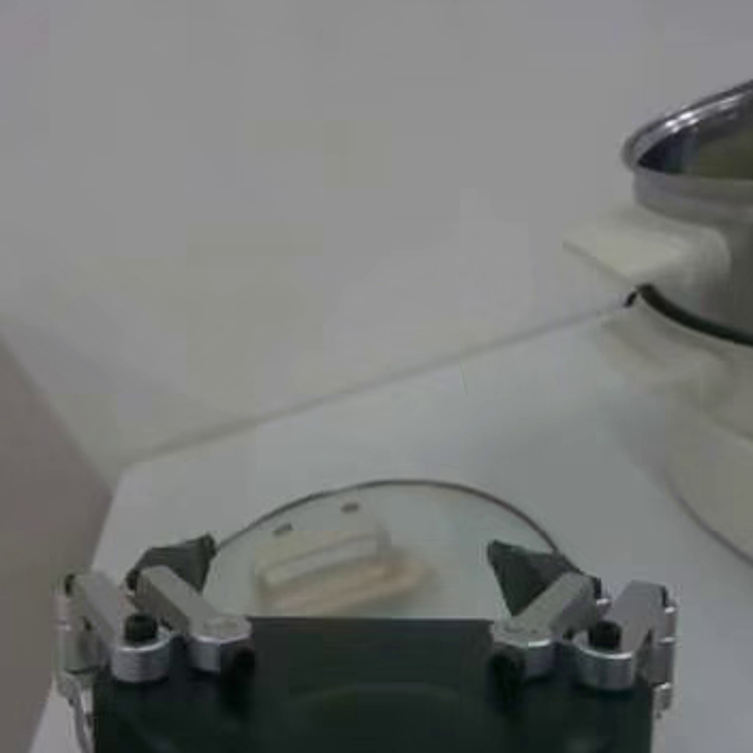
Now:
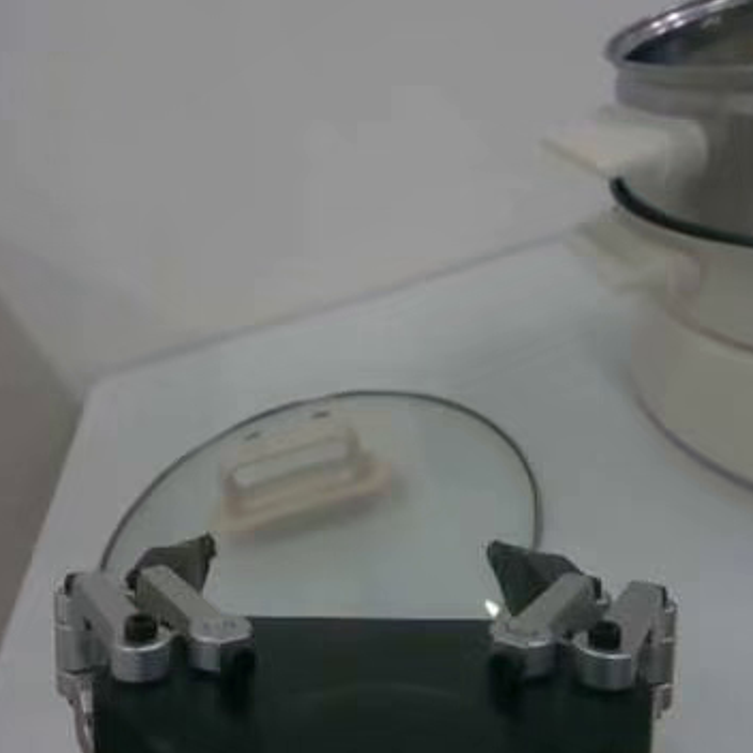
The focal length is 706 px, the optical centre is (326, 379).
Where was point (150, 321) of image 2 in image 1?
[181, 409]
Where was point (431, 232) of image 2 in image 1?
[456, 315]
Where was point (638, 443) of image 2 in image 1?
[677, 538]
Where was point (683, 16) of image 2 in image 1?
[696, 114]
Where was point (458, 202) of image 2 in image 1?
[483, 286]
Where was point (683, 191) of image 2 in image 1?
[708, 295]
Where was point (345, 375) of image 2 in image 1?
[374, 463]
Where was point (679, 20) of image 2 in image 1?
[692, 118]
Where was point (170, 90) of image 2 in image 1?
[199, 189]
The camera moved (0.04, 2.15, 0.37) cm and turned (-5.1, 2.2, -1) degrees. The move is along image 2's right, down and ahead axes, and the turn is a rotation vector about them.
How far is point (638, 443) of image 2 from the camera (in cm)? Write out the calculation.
In image 1: (677, 538)
Lens distortion: small
Without the rotation = (677, 538) rotated by (5.1, -2.2, 1) degrees = (636, 477)
Shift in y = 477 - 443 = 34 px
Pixels from centre = 477 - 379 = 98 px
Depth = (focal length * move down - pixels from centre * move ahead) / shift = (706 * 2.15 - 98 * 0.37) / 34 = (1517.9 - 36.26) / 34 = 1481.64 / 34 = 43.6 cm
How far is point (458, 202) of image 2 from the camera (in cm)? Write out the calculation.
In image 1: (483, 286)
Lens distortion: small
Without the rotation = (483, 286) rotated by (5.1, -2.2, 1) degrees = (459, 225)
Shift in y = 225 - 202 = 23 px
Pixels from centre = 225 - 379 = -154 px
Depth = (focal length * move down - pixels from centre * move ahead) / shift = (706 * 2.15 - (-154) * 0.37) / 23 = (1517.9 - (-56.98)) / 23 = 1574.88 / 23 = 68.5 cm
